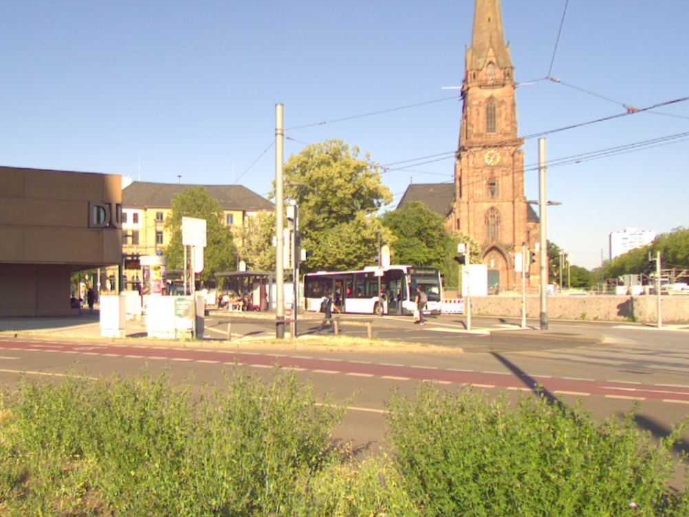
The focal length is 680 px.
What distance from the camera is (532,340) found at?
79.3ft

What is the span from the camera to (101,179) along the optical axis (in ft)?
114

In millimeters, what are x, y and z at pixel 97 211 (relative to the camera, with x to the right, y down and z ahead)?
(-13040, -2442, 34686)

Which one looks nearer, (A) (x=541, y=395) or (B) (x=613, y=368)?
(A) (x=541, y=395)

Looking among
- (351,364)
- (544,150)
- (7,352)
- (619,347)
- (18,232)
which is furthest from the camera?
(18,232)

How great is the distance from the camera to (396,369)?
13662mm

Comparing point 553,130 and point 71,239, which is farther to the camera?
point 71,239

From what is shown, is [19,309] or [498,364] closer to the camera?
[498,364]

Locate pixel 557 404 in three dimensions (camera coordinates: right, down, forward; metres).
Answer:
(2.79, 1.90, 9.71)

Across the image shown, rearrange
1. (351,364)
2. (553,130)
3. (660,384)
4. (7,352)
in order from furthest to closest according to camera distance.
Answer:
(553,130) → (7,352) → (351,364) → (660,384)

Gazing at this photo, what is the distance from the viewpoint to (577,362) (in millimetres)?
16434

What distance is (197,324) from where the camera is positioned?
1973 centimetres

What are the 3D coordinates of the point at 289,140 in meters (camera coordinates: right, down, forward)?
(-1.78, -3.61, 21.55)

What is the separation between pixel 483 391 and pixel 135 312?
23.9 metres

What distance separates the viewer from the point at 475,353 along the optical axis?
18.2 meters

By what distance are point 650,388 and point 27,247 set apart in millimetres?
29561

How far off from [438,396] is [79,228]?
92.9 feet

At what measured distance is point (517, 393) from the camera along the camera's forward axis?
10.7 m

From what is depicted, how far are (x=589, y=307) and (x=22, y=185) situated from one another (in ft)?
104

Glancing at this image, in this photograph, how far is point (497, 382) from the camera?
38.9 ft

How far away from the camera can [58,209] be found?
110 feet

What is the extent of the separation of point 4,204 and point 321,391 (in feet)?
90.3

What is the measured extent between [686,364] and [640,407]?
7.36 m
